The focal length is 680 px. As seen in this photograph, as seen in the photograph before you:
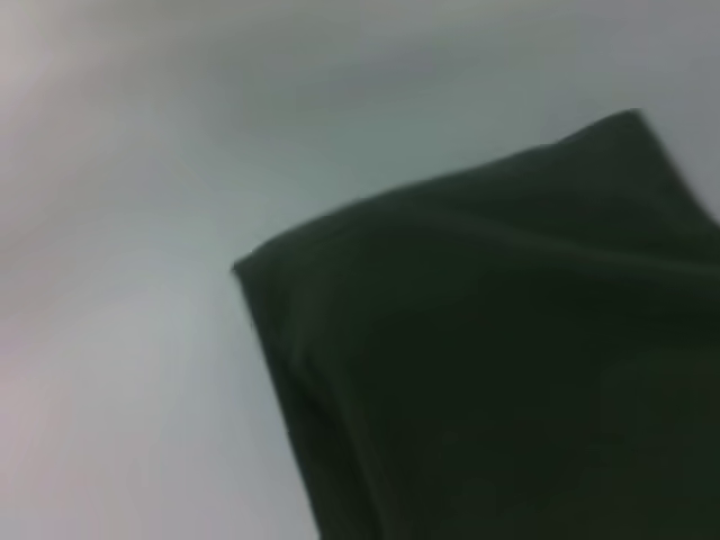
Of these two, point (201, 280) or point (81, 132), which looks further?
point (81, 132)

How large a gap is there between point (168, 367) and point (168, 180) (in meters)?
0.111

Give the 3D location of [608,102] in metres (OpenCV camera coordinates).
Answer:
(0.131, -0.092, 0.372)

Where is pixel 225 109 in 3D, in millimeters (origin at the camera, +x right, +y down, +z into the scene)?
(-81, -93, 394)

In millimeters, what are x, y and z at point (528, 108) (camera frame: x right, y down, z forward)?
(88, -89, 374)

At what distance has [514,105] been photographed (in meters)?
0.376

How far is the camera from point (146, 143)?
38.5 cm

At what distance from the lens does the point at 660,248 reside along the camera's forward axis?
0.320 meters

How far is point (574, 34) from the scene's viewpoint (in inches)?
15.80

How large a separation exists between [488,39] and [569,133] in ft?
0.273

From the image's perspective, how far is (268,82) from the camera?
0.403 m

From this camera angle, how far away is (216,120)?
1.279ft

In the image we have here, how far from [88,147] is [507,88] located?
23.8cm

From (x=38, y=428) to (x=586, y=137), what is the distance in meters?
0.299

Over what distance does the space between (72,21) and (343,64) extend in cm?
19.3

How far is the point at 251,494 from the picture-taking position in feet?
0.910

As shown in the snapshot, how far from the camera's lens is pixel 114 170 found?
0.376m

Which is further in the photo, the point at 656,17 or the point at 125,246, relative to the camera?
the point at 656,17

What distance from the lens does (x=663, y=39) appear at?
39.4 cm

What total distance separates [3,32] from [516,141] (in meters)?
0.349

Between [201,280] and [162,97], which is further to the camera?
[162,97]
